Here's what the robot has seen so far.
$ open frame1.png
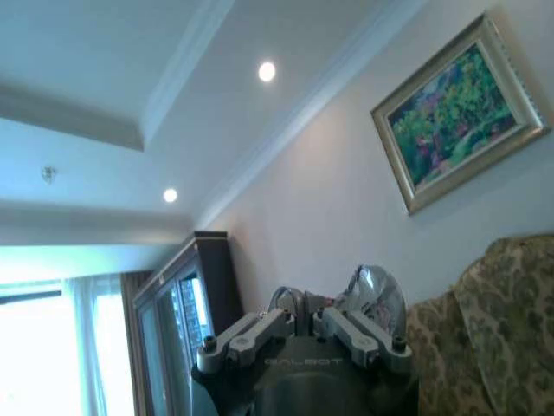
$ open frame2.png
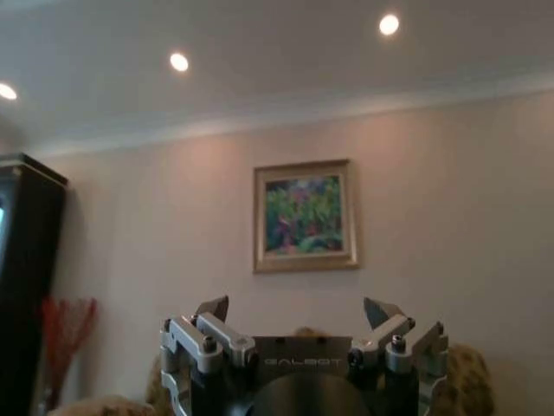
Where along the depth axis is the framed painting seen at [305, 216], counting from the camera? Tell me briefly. Close to 7.3 ft.
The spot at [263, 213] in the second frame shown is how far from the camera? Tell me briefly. 7.4 ft, roughly.
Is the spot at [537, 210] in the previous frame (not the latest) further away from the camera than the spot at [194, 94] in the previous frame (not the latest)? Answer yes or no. no
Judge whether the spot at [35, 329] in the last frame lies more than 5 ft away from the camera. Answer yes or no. yes
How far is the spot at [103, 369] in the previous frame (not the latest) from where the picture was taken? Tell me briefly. Somewhere near 11.2 ft.
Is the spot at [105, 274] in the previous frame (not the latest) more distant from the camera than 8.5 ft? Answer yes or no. yes
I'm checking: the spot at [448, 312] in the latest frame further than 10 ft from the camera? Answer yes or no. no
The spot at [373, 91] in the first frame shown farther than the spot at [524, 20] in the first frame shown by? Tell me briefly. 1.8 ft more distance.
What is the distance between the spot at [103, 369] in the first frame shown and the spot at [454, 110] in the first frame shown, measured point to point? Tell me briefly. ~13.5 ft
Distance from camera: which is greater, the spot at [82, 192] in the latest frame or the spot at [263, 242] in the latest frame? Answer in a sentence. I think the spot at [82, 192] in the latest frame.
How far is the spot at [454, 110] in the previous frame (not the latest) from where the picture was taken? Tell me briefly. Close to 5.9 ft.
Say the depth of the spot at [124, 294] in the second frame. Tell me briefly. Roughly 7.6 ft.
